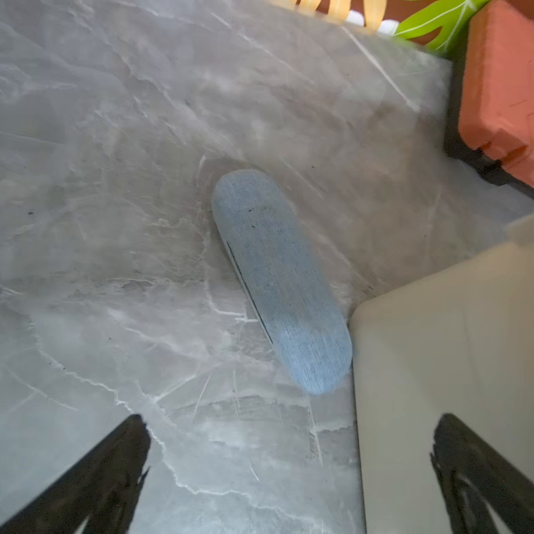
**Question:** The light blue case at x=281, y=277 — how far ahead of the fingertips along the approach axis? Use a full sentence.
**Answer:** Looking down the gripper's axis, the fingertips are behind the light blue case at x=281, y=277 by 0.120 m.

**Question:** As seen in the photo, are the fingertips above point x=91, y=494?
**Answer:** Yes.

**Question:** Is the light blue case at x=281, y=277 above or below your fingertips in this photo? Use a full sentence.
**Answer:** In the photo, the light blue case at x=281, y=277 is above the fingertips.

